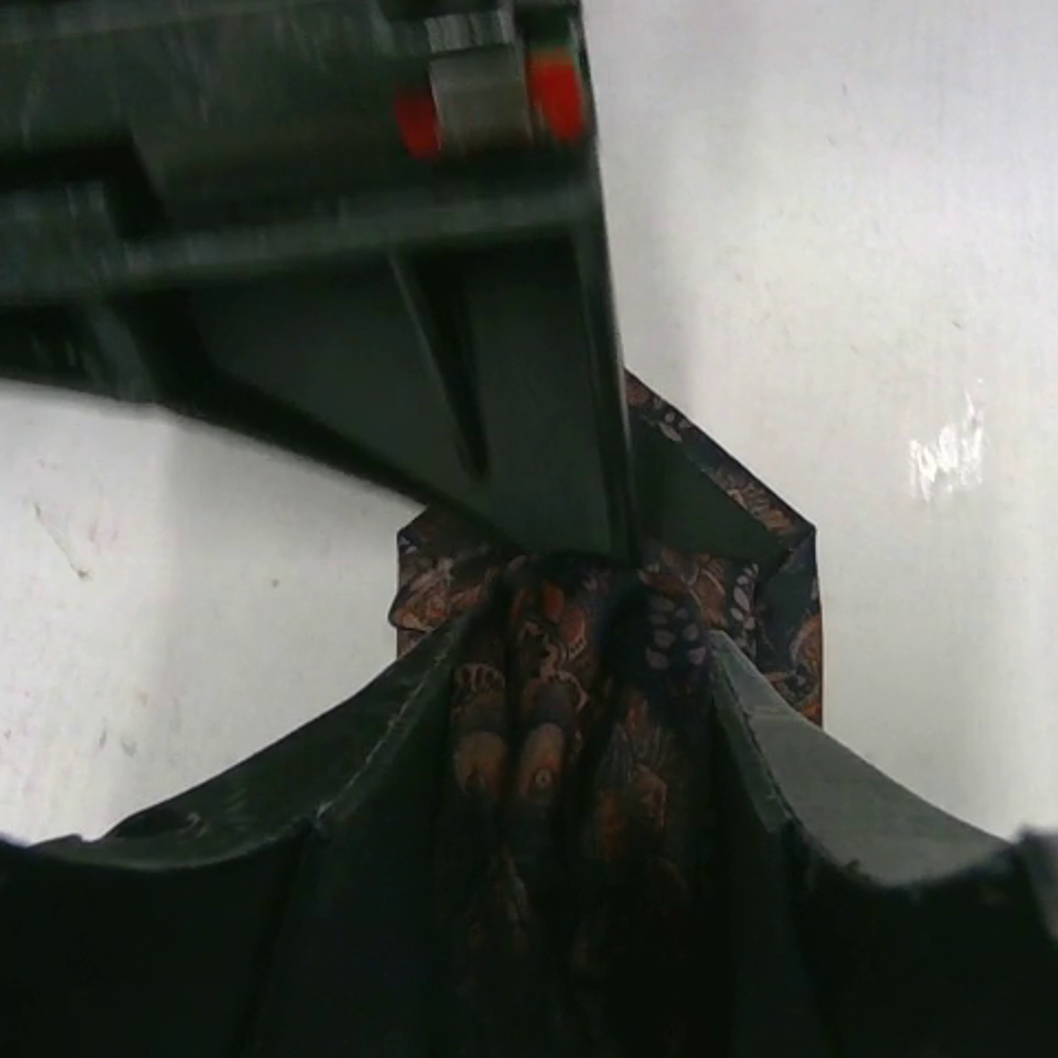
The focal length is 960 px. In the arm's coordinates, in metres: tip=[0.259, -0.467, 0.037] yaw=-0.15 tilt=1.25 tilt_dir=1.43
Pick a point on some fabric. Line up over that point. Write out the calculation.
Fabric: at (576, 887)
Where the gripper would land: (588, 649)
Offset right in the picture ≈ -0.001 m
Offset up in the picture ≈ -0.035 m
Picture right, in the arm's axes = (cos(yaw), sin(yaw)) = (cos(-0.15), sin(-0.15)) = (0.989, -0.149)
Picture up, in the arm's axes = (-sin(yaw), cos(yaw)) = (0.149, 0.989)
Move = offset right × picture right + offset up × picture up = -0.001 × (0.989, -0.149) + (-0.035) × (0.149, 0.989) = (-0.006, -0.034) m
New position = tip + move = (0.259, -0.467) + (-0.006, -0.034) = (0.253, -0.501) m
Distance to move = √((-0.006)² + (-0.034)²) = 0.035 m
Lined up already (within 0.02 m)? 0.035 ≥ 0.02, so no
